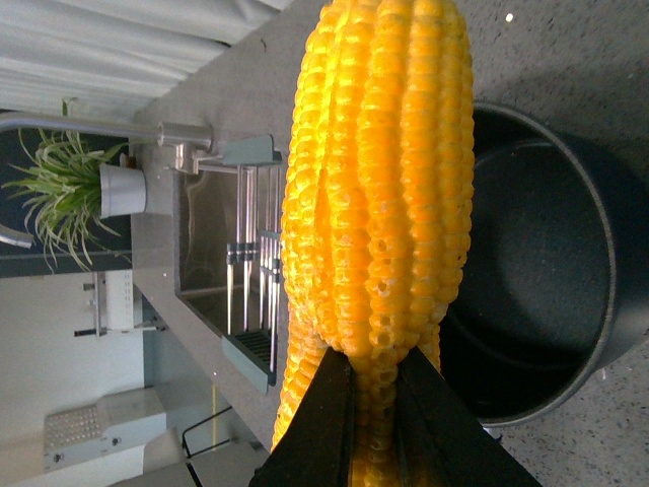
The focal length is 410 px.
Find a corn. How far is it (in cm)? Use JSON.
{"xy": [377, 205], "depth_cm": 8.3}
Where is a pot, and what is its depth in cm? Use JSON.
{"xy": [551, 304], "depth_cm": 24.5}
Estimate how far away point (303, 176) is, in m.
0.094
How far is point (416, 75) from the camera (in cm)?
8.6
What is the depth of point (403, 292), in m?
0.084
